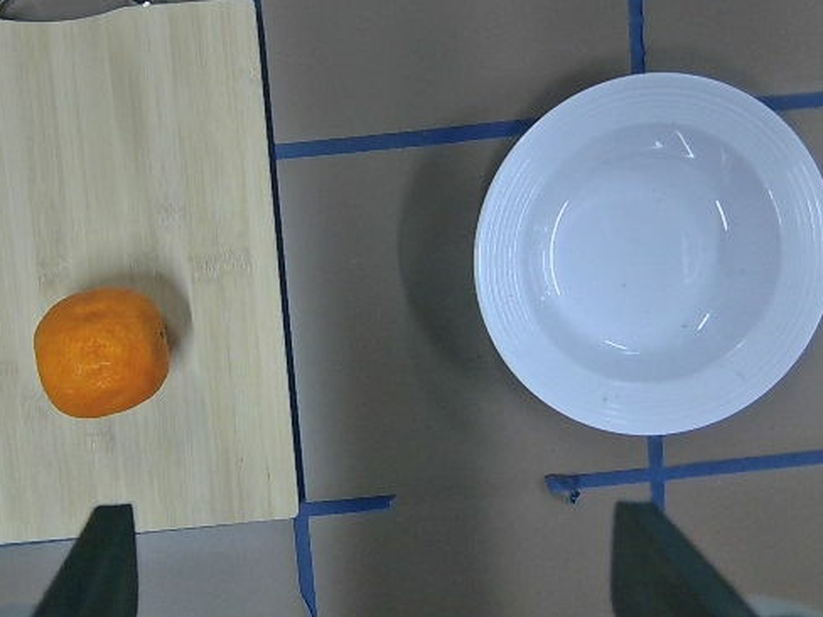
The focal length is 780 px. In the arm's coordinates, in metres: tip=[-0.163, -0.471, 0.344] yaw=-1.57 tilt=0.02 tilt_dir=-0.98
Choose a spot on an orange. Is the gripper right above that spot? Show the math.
Orange: pixel (102, 338)
Spot straight below the gripper: (319, 280)
Gap right in the image ~ -0.124 m
Gap up in the image ~ -0.020 m
Image right, in the arm's axes = (cos(yaw), sin(yaw)) = (cos(-1.57), sin(-1.57)) = (0.001, -1.000)
Image up, in the arm's axes = (-sin(yaw), cos(yaw)) = (1.000, 0.001)
Move = gap right * image right + gap up * image up = -0.124 * (0.001, -1.000) + (-0.020) * (1.000, 0.001) = (-0.020, 0.124) m
Target = tip + move = (-0.163, -0.471) + (-0.020, 0.124) = (-0.183, -0.347) m
Distance to move = sqrt((-0.020)**2 + 0.124**2) = 0.126 m
Lined up (within 0.02 m)? 0.126 >= 0.02, so no
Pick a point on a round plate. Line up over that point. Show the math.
Round plate: pixel (656, 236)
Spot straight below the gripper: (319, 280)
Gap right in the image ~ 0.219 m
Gap up in the image ~ 0.026 m
Image right, in the arm's axes = (cos(yaw), sin(yaw)) = (cos(-1.57), sin(-1.57)) = (0.001, -1.000)
Image up, in the arm's axes = (-sin(yaw), cos(yaw)) = (1.000, 0.001)
Move = gap right * image right + gap up * image up = 0.219 * (0.001, -1.000) + 0.026 * (1.000, 0.001) = (0.026, -0.219) m
Target = tip + move = (-0.163, -0.471) + (0.026, -0.219) = (-0.137, -0.690) m
Distance to move = sqrt(0.026**2 + (-0.219)**2) = 0.221 m
Lined up before the move (within 0.02 m)? 0.221 >= 0.02, so no
